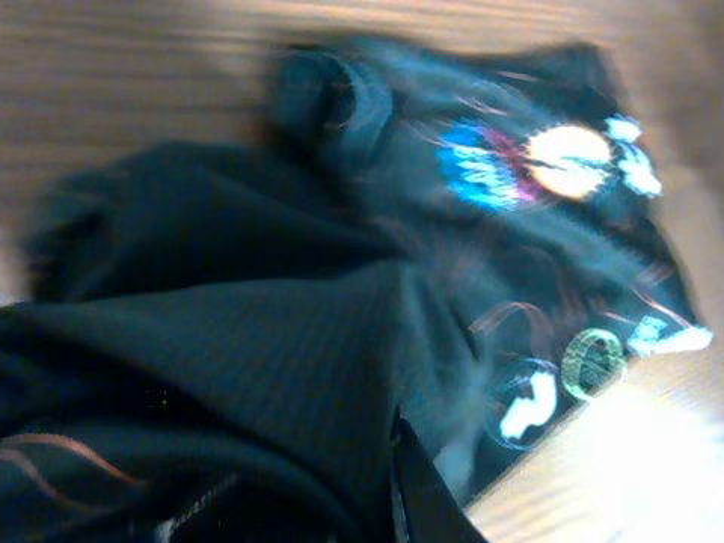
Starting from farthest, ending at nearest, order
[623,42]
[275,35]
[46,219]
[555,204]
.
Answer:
[623,42] → [555,204] → [275,35] → [46,219]

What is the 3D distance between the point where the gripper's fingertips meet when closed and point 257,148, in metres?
0.136

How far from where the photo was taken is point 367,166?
21.1cm

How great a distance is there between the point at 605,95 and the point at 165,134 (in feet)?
0.784

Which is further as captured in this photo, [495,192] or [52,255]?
[495,192]

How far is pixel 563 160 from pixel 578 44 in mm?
75

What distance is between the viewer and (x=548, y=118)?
252mm

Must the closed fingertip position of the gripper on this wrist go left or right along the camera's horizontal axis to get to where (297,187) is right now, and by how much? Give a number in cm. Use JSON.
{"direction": "left", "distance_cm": 2.6}

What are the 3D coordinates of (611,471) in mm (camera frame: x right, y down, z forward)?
(148, 118, 286)

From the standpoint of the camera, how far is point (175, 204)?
0.583 feet

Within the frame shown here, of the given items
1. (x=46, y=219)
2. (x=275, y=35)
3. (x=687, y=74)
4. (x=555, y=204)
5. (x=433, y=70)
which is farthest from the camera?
(x=687, y=74)

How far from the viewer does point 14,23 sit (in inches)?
6.26

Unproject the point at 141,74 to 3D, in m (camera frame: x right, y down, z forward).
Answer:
(-0.079, -0.071, 0.175)

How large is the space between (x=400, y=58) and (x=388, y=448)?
188mm

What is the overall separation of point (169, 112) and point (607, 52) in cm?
24.8

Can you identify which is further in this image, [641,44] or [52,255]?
[641,44]

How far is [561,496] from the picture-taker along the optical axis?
268 millimetres

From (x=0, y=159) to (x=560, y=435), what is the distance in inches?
11.05

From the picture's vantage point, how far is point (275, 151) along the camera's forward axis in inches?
7.84

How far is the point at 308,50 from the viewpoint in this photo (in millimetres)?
203

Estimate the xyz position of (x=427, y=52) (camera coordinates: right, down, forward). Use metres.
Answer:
(0.031, -0.102, 0.228)

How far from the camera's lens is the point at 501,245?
0.787 feet

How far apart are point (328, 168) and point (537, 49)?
143 millimetres

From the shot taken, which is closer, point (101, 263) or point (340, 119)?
point (101, 263)

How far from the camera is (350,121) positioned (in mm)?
205

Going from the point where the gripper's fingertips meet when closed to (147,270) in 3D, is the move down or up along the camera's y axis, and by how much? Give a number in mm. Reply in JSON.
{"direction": "up", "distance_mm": 34}

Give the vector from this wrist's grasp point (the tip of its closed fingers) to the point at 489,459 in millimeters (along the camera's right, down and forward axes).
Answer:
(64, 60, 147)
